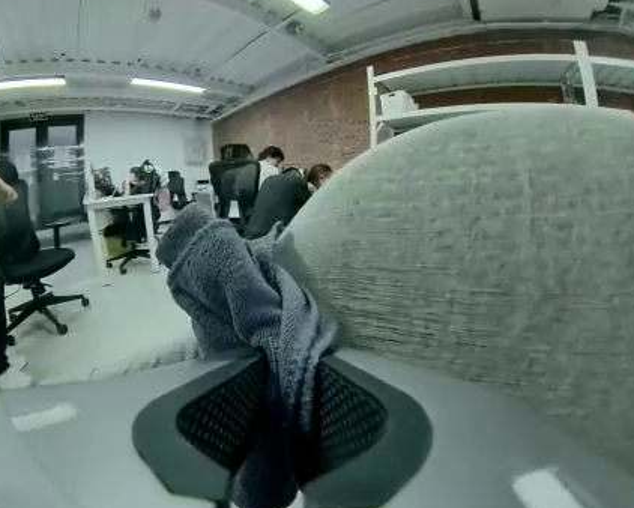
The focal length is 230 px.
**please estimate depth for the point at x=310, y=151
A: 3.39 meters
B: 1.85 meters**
A

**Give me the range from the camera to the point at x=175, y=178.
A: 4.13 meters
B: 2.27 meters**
A

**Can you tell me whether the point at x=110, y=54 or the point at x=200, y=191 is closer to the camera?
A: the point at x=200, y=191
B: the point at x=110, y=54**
B

